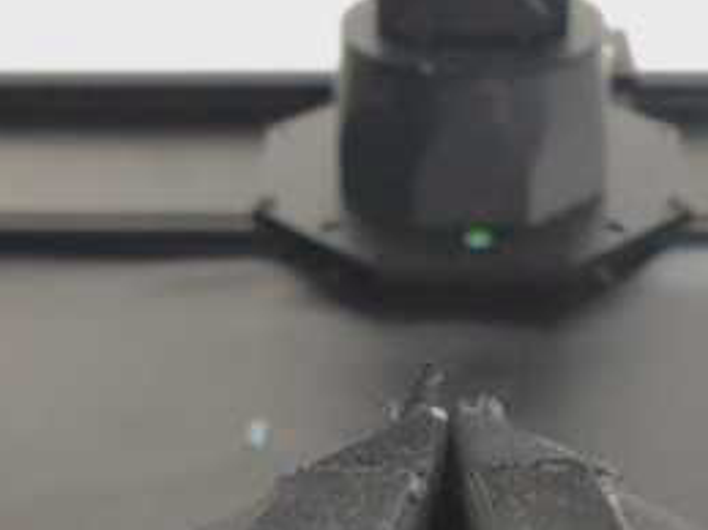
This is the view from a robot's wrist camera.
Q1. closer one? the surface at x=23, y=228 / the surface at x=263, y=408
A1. The surface at x=263, y=408.

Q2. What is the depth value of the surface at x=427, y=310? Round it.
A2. 0.79m.

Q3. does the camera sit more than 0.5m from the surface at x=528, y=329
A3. Yes.

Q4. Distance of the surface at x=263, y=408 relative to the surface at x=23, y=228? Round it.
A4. 0.20m.

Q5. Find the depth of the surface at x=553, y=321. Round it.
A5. 0.77m.

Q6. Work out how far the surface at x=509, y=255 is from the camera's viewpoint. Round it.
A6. 0.79m.

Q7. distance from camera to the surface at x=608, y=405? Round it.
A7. 0.71m.

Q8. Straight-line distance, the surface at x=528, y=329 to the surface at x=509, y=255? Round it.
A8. 0.04m.

